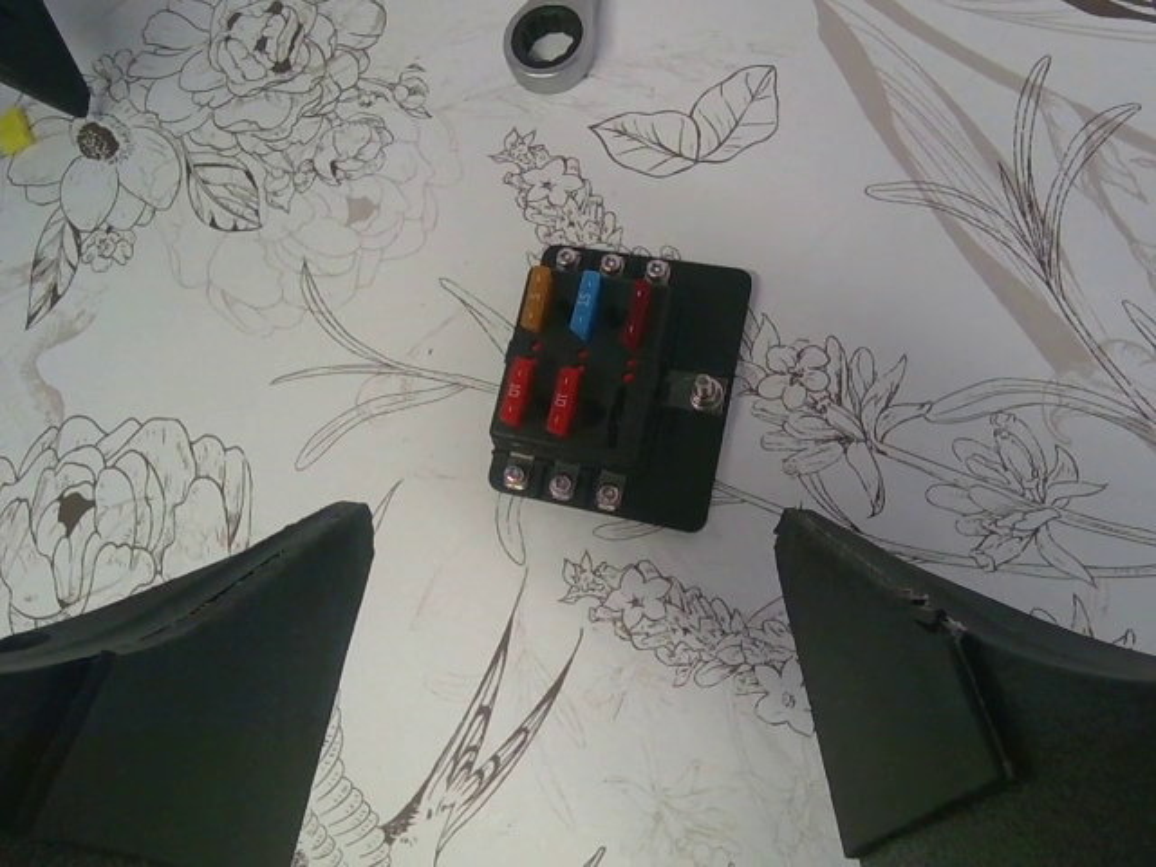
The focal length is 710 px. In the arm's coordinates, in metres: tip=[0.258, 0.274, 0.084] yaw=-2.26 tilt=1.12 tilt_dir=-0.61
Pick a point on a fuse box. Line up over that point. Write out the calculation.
Fuse box: at (620, 396)
Going straight down, the gripper lands at: (608, 550)
Gap right in the image ≈ 0.007 m
Gap up in the image ≈ 0.043 m
Image right, in the arm's axes = (cos(yaw), sin(yaw)) = (cos(-2.26), sin(-2.26)) = (-0.636, -0.772)
Image up, in the arm's axes = (-sin(yaw), cos(yaw)) = (0.772, -0.636)
Move = gap right * image right + gap up * image up = 0.007 * (-0.636, -0.772) + 0.043 * (0.772, -0.636) = (0.029, -0.033) m
Target = tip + move = (0.258, 0.274) + (0.029, -0.033) = (0.287, 0.241) m
Distance to move = sqrt(0.029^2 + (-0.033)^2) = 0.044 m
Lined up before the move (within 0.02 m)? 0.044 >= 0.02, so no
